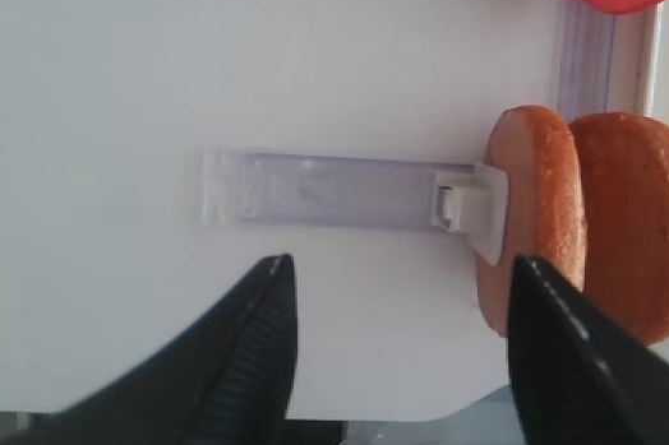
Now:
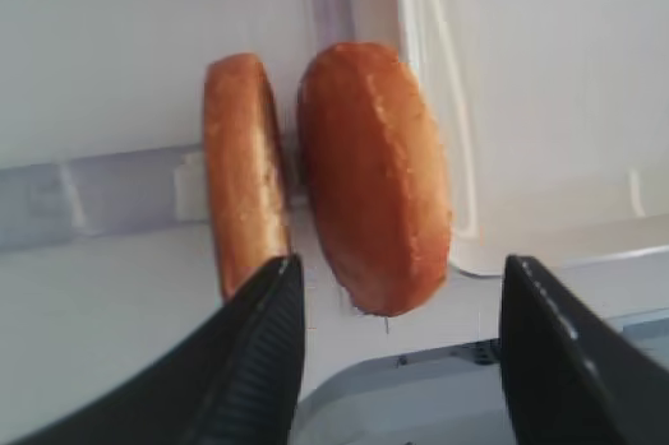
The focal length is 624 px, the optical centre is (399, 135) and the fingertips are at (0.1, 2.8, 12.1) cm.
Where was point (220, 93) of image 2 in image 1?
[549, 144]
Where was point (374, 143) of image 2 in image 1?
[659, 208]
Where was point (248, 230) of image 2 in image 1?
[566, 262]
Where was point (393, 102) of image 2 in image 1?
out of view
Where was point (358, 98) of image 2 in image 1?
[646, 167]
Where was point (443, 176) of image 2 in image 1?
out of view
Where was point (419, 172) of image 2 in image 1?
out of view
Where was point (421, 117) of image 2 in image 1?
out of view
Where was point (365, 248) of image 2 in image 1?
[610, 289]
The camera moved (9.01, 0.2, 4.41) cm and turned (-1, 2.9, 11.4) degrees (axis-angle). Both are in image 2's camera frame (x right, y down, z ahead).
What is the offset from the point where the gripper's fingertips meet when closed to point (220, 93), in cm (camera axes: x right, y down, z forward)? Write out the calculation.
Same point in image 1: (549, 144)
Lens distortion: small
With the camera's turn undone = (549, 144) rotated by (1, -2.9, -11.4) degrees = (514, 107)
Disparity in x = 514 - 220 = 294 px
Pixels from centre = 514 - 399 = 115 px
Depth = (focal length * move right - pixels from centre * move ahead) / disparity = (624 * 9.01 - 115 * 4.41) / 294 = (5622.24 - 507.15) / 294 = 5115.09 / 294 = 17.4 cm
Right of the camera = (x - centre x) * depth / focal length = (220 - 399) * 17.4 / 624 = -5.0 cm
Down from the camera = (y - centre y) * depth / focal length = (93 - 135) * 17.4 / 624 = -1.2 cm
From the fingertips = (right, down, depth) - fingertips = (-5.0, -1.2, 17.4) - (0.1, 2.8, 12.1) = (-5.1, -4.0, 5.3) cm
Between the fingers? no
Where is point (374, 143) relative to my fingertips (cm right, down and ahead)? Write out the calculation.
Same point in image 1: (659, 208)
Lens distortion: small
With the camera's turn undone = (659, 208) rotated by (1, -2.9, -11.4) degrees = (631, 147)
Disparity in x = 631 - 374 = 257 px
Pixels from centre = 631 - 399 = 232 px
Depth = (focal length * move right - pixels from centre * move ahead) / disparity = (624 * 9.01 - 232 * 4.41) / 257 = (5622.24 - 1023.12) / 257 = 4599.12 / 257 = 17.9 cm
Right of the camera = (x - centre x) * depth / focal length = (374 - 399) * 17.9 / 624 = -0.7 cm
Down from the camera = (y - centre y) * depth / focal length = (143 - 135) * 17.9 / 624 = 0.2 cm
From the fingertips = (right, down, depth) - fingertips = (-0.7, 0.2, 17.9) - (0.1, 2.8, 12.1) = (-0.8, -2.6, 5.8) cm
Between the fingers? no
